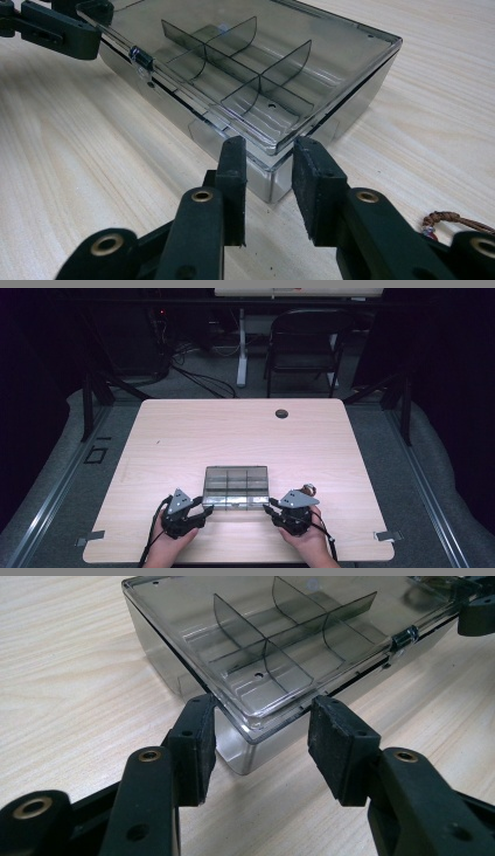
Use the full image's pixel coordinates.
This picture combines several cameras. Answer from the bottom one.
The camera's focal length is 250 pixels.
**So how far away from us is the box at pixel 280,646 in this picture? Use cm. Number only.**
17.8

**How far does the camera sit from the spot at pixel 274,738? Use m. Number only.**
0.106

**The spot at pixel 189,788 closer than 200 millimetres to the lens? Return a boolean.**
True

